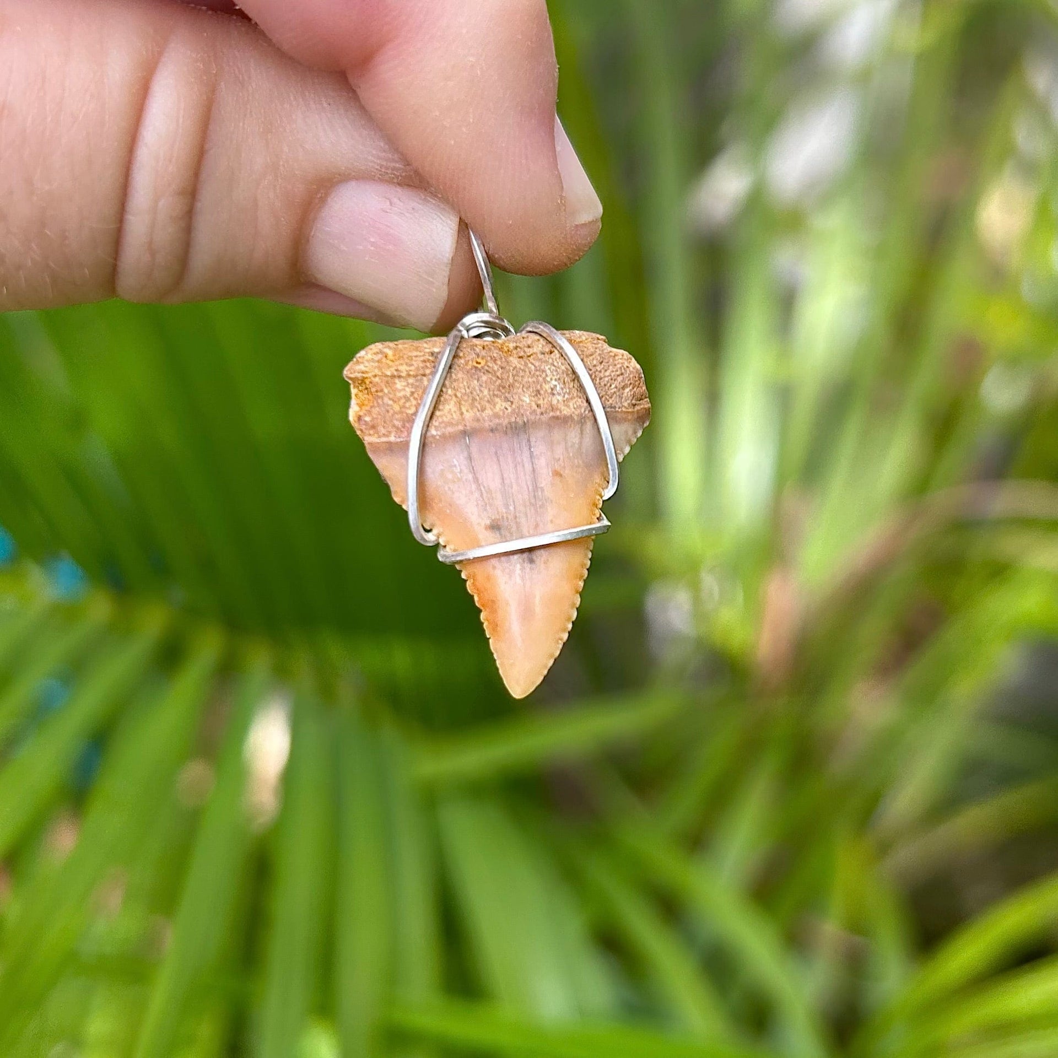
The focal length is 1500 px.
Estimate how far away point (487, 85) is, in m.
0.12
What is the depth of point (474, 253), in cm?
13.5
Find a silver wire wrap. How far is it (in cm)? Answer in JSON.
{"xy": [430, 397], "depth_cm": 12.8}
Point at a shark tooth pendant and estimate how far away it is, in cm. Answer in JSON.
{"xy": [503, 463], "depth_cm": 13.1}
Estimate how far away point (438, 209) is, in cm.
13.4
